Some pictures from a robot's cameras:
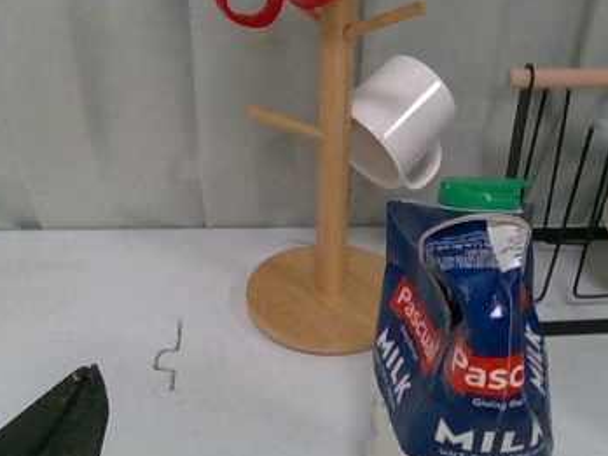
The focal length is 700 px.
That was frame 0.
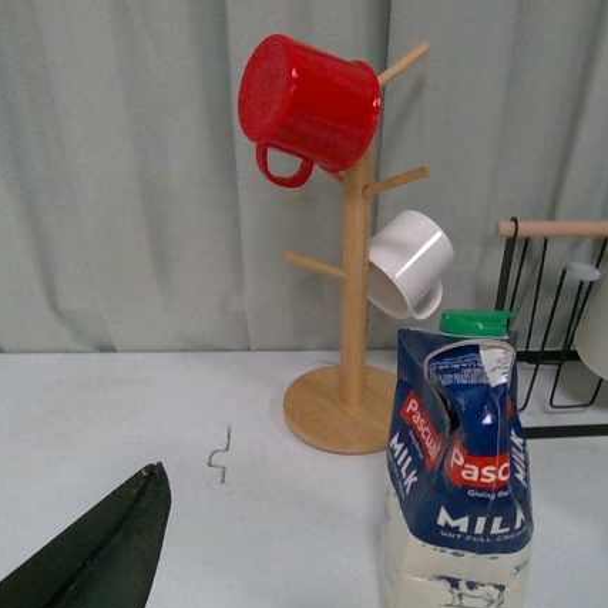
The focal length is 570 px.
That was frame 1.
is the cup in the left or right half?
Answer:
right
